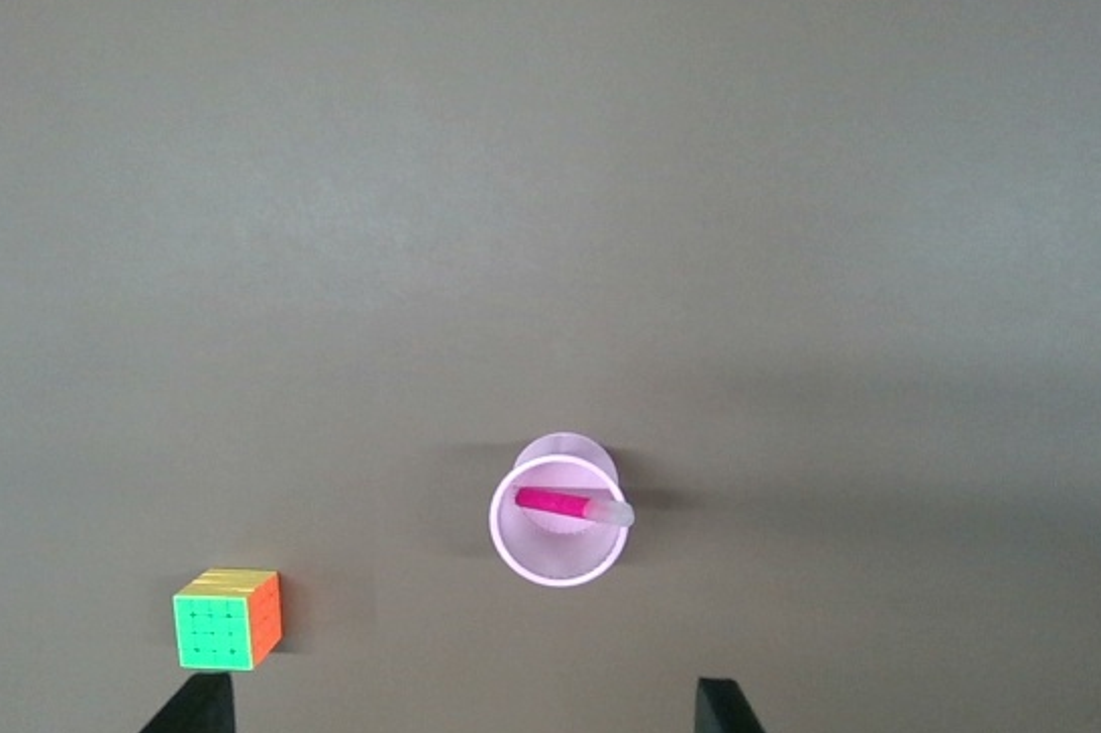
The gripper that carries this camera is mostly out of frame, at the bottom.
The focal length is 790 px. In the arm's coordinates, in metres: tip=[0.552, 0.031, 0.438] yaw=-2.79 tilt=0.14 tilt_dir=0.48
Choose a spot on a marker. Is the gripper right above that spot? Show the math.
Marker: at (560, 503)
Going straight down, the gripper lands at: (579, 450)
Gap right in the image: about -0.010 m
Gap up in the image: about -0.030 m
Image right, in the arm's axes = (cos(yaw), sin(yaw)) = (cos(-2.79), sin(-2.79)) = (-0.939, -0.344)
Image up, in the arm's axes = (-sin(yaw), cos(yaw)) = (0.344, -0.939)
Move = gap right * image right + gap up * image up = -0.010 * (-0.939, -0.344) + (-0.030) * (0.344, -0.939) = (-0.001, 0.032) m
Target = tip + move = (0.552, 0.031) + (-0.001, 0.032) = (0.551, 0.063) m
Length of the move = sqrt((-0.001)^2 + 0.032^2) = 0.032 m
Lined up (within 0.02 m)? 0.032 >= 0.02, so no
